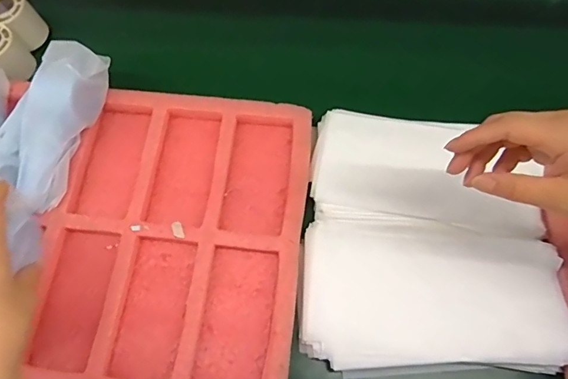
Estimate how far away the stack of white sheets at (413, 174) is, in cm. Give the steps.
Endpoints: (311, 176), (539, 210)
Actual span: about 24.7 cm
Apparent span = sqrt((539 - 311)^2 + (210 - 176)^2) = 231 px
Focal length: about 450 px
Distance from the camera = focal length * actual span / apparent span = 450 * 24.7 / 231 = 48.1 cm
